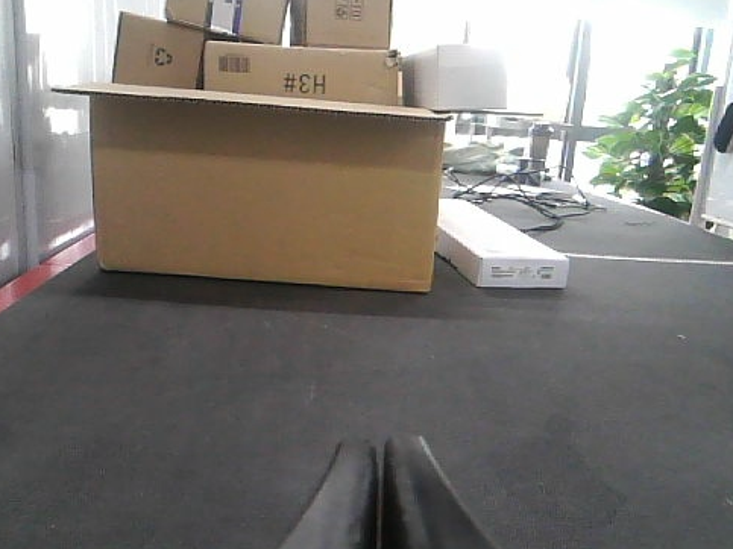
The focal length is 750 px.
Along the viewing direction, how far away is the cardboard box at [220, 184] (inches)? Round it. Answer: The estimated depth of the cardboard box at [220, 184] from the camera is 38 inches.
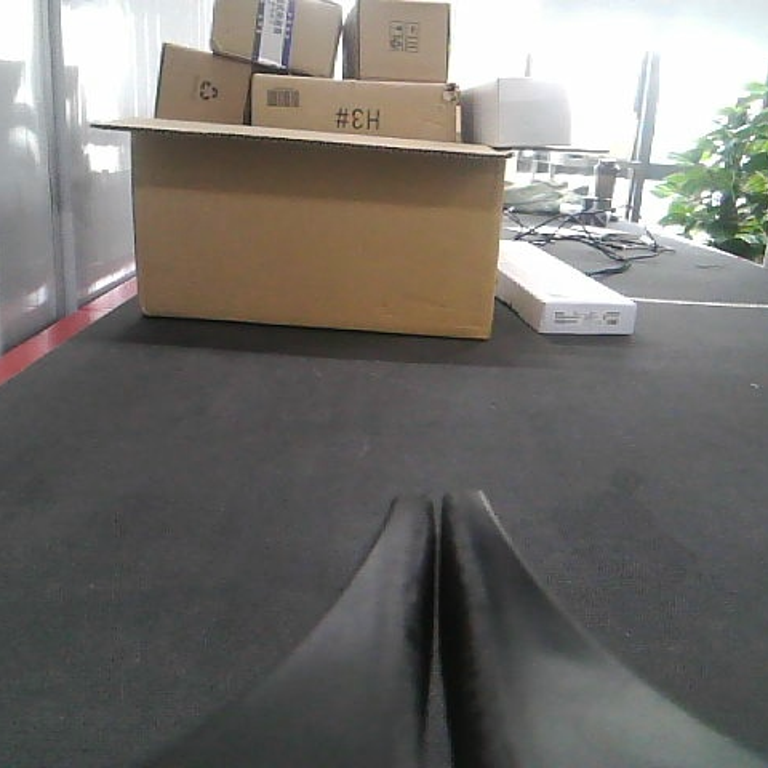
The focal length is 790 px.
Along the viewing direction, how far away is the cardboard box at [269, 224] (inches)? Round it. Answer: The estimated depth of the cardboard box at [269, 224] from the camera is 37 inches.
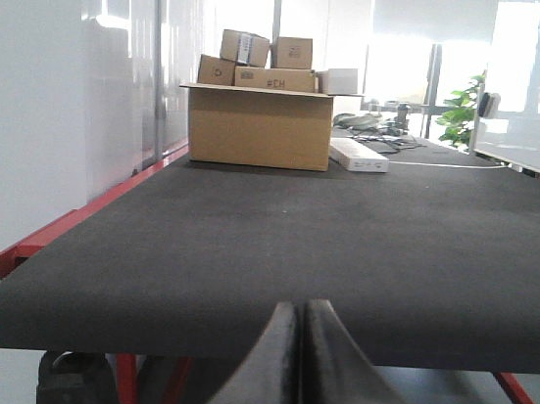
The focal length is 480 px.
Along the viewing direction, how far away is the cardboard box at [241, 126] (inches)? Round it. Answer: The estimated depth of the cardboard box at [241, 126] from the camera is 59 inches.
